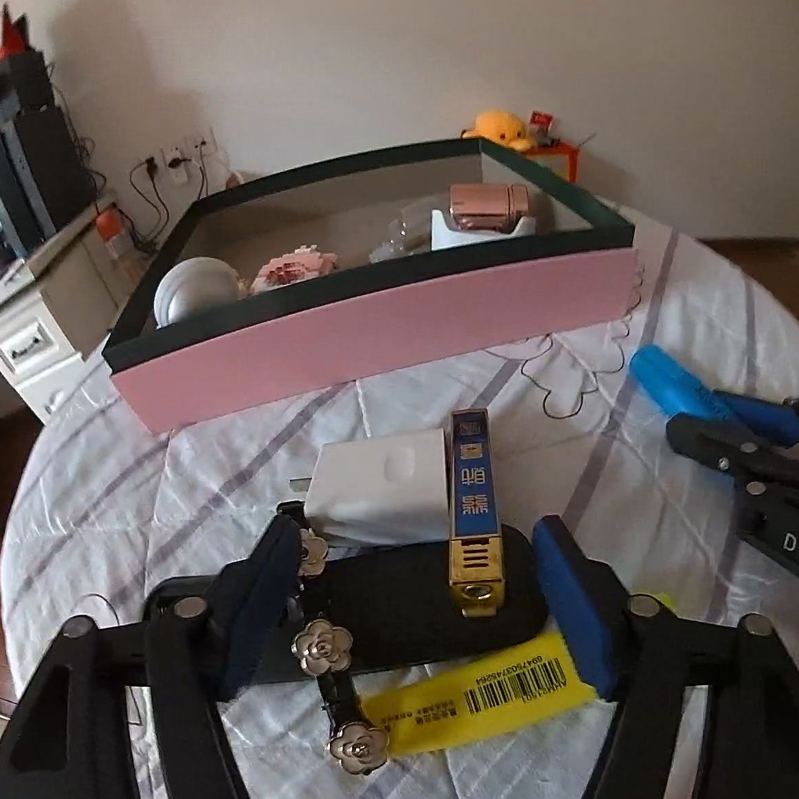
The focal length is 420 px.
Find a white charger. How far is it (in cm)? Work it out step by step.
Position in the image: (375, 492)
Opposite edges: (308, 493), (446, 485)
Apparent size = √((446 - 308)² + (493 - 485)²) = 138 px
Actual size ≈ 4.7 cm
Distance = focal length · actual size / apparent size = 420 · 4.7 / 138 = 14.3 cm
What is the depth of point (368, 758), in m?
0.09
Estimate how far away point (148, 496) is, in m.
0.17
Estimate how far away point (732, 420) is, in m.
0.15
